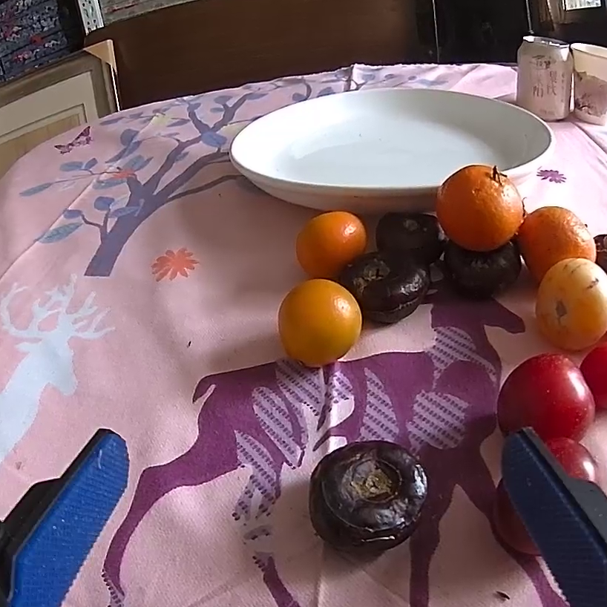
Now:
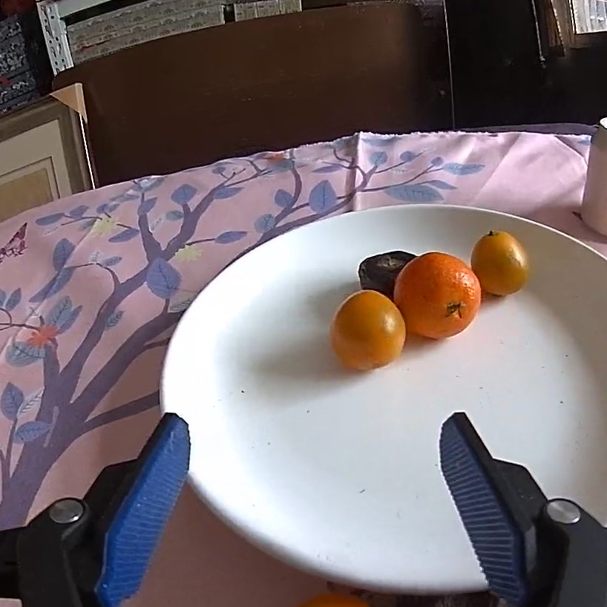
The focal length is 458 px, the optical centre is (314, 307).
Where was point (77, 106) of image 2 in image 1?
[108, 59]
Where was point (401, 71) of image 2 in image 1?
[393, 32]
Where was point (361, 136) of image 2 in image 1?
[356, 67]
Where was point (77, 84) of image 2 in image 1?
[108, 41]
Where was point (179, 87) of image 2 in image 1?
[200, 44]
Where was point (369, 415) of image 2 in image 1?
[358, 175]
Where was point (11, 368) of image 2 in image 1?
[99, 191]
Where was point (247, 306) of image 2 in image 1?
[279, 135]
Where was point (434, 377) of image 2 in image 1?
[399, 161]
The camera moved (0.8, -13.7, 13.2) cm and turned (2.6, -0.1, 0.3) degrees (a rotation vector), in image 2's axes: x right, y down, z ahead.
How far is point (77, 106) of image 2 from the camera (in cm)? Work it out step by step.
In image 1: (108, 59)
Lens distortion: too large to triangulate
Estimated depth ≈ 87.7 cm
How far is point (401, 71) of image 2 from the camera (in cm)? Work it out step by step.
In image 1: (393, 32)
Lens distortion: too large to triangulate
Estimated depth ≈ 95.0 cm
